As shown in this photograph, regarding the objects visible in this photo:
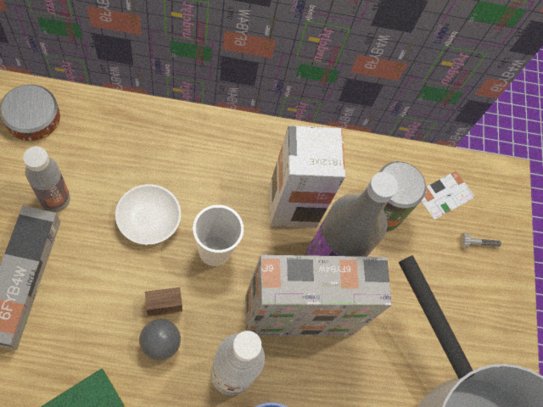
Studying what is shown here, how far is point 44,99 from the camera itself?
984mm

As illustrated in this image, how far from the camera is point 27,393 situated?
857 millimetres

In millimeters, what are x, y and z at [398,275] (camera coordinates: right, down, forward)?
(196, 111, 989)

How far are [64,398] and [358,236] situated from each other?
0.432 metres

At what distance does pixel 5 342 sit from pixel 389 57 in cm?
83.2

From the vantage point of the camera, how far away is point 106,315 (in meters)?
0.908

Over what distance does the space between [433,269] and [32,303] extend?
1.958 ft

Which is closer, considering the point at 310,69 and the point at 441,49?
the point at 441,49

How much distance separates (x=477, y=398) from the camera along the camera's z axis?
36.56 inches

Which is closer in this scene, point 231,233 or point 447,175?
point 231,233

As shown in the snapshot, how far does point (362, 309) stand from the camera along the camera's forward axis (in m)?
0.775

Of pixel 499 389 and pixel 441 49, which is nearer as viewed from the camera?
pixel 499 389

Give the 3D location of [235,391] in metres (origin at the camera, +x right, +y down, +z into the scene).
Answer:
(-0.047, 0.246, 0.839)

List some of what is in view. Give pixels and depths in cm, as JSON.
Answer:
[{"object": "can", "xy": [30, 112], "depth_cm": 97.3}, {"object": "bowl", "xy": [148, 214], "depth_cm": 96.9}]

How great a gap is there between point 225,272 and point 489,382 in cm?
42.0

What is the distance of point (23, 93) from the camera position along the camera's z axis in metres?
0.984

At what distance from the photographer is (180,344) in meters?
0.906

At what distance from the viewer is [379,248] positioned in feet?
3.285
